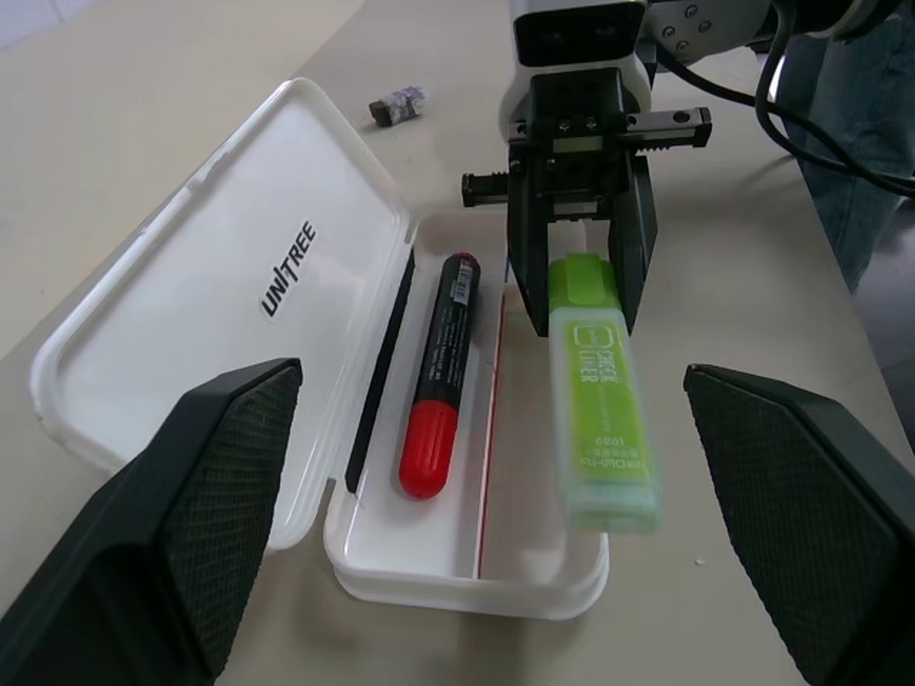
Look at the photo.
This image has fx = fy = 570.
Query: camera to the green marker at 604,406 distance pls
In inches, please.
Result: About 6.0 inches
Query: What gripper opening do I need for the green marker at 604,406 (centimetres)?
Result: About 2.4 centimetres
